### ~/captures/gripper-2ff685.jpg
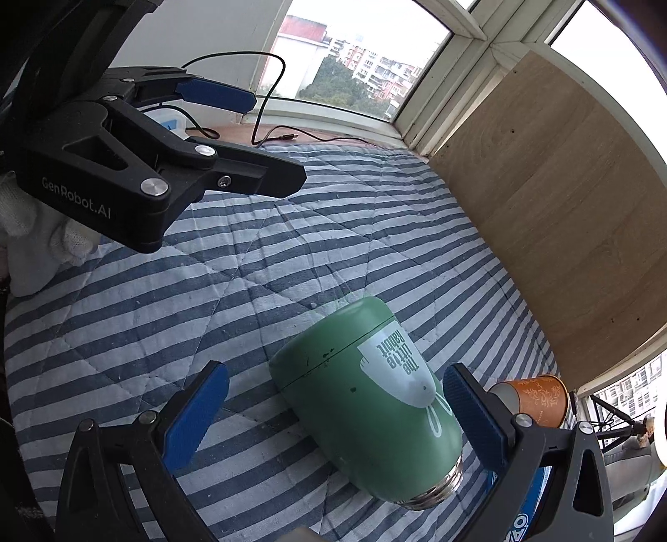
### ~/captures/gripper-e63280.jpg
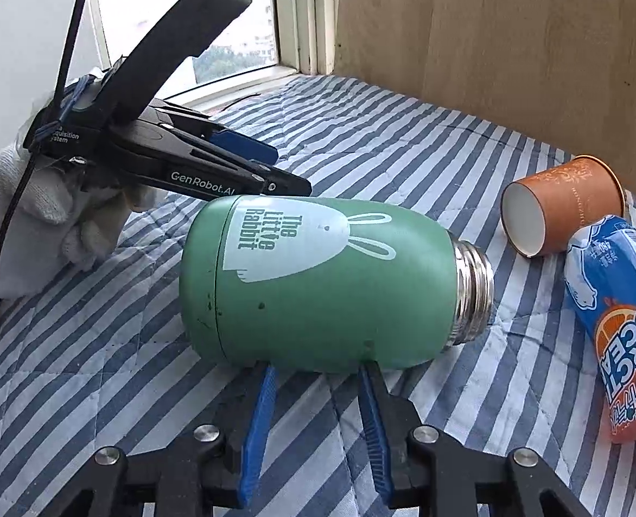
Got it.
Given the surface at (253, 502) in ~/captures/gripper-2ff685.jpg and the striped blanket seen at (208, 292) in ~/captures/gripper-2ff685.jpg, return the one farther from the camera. striped blanket seen at (208, 292) in ~/captures/gripper-2ff685.jpg
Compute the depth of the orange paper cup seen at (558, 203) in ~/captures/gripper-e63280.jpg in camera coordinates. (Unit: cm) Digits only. 17.0
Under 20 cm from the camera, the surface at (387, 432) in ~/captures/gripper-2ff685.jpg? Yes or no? Yes.
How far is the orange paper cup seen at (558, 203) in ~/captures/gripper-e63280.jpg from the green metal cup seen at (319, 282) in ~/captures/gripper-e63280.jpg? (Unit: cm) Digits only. 16.8
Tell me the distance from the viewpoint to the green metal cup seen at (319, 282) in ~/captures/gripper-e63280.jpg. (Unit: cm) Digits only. 11.3
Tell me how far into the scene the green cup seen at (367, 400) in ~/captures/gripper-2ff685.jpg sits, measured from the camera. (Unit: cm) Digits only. 10.0
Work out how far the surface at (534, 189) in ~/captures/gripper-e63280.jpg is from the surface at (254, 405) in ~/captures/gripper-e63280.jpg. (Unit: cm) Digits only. 19.9
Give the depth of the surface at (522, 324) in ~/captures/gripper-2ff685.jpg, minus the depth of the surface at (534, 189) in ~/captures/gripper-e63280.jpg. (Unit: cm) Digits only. 13.7
